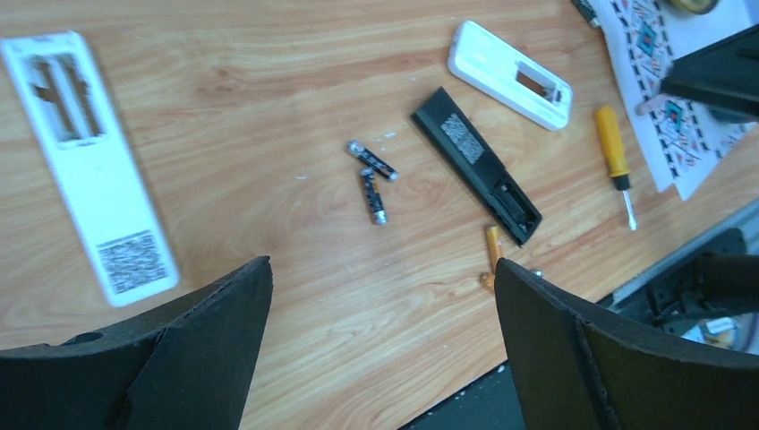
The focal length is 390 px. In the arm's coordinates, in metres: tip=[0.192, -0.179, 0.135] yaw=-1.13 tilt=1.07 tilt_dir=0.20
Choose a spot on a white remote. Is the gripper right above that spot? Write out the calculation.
White remote: pixel (48, 58)
Where the gripper would land: (306, 265)
Offset right in the image ≈ -0.146 m
Offset up in the image ≈ 0.105 m
Image right, in the arm's axes = (cos(yaw), sin(yaw)) = (cos(-1.13), sin(-1.13)) = (0.427, -0.904)
Image up, in the arm's axes = (-sin(yaw), cos(yaw)) = (0.904, 0.427)
Move = offset right × image right + offset up × image up = -0.146 × (0.427, -0.904) + 0.105 × (0.904, 0.427) = (0.033, 0.177) m
New position = tip + move = (0.192, -0.179) + (0.033, 0.177) = (0.225, -0.002) m
Distance to move = √(0.033² + 0.177²) = 0.180 m
Lined up (within 0.02 m)? 0.180 ≥ 0.02, so no
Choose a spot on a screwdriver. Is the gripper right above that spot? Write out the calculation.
Screwdriver: pixel (612, 147)
Where the gripper would land: (306, 265)
Offset right in the image ≈ 0.308 m
Offset up in the image ≈ 0.125 m
Image right, in the arm's axes = (cos(yaw), sin(yaw)) = (cos(-1.13), sin(-1.13)) = (0.427, -0.904)
Image up, in the arm's axes = (-sin(yaw), cos(yaw)) = (0.904, 0.427)
Move = offset right × image right + offset up × image up = 0.308 × (0.427, -0.904) + 0.125 × (0.904, 0.427) = (0.245, -0.225) m
New position = tip + move = (0.192, -0.179) + (0.245, -0.225) = (0.437, -0.404) m
Distance to move = √(0.245² + (-0.225)²) = 0.333 m
Lined up (within 0.02 m)? 0.333 ≥ 0.02, so no
